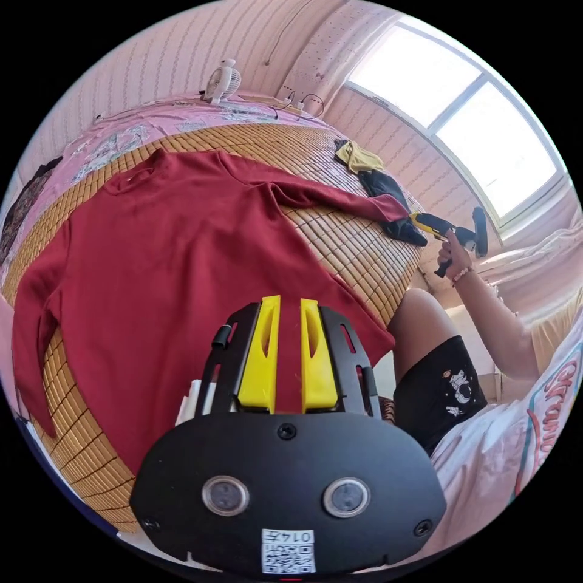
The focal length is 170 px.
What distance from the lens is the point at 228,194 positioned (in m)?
0.290

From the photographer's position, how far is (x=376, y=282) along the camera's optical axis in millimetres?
354

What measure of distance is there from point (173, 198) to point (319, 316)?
346mm

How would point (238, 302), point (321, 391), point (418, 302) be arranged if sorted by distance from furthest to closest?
1. point (418, 302)
2. point (238, 302)
3. point (321, 391)

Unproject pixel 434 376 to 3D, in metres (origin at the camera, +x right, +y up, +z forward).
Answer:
(0.283, -0.161, 0.256)

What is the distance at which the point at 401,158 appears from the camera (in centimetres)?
92.4

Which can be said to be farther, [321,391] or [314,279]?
[314,279]

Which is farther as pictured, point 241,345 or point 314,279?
point 314,279

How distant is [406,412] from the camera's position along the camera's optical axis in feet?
0.856

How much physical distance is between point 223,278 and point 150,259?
4.88 inches

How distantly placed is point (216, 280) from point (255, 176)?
273 mm

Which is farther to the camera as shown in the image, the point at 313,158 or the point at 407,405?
the point at 313,158

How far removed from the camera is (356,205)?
0.399 meters

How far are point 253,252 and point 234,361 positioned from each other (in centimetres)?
21.2

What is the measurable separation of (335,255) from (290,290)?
0.466 ft

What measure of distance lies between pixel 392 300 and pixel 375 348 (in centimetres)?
15.3

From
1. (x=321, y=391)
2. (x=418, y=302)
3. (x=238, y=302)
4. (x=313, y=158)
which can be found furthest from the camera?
(x=313, y=158)

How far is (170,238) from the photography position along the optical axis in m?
0.222

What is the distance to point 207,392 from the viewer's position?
0.061m

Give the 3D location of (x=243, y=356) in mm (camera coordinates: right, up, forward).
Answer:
(-24, -28, 76)

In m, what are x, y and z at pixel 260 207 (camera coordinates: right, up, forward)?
(-0.066, 0.171, 0.298)

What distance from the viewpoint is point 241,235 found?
264 millimetres

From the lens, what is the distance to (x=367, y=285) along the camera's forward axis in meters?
0.339
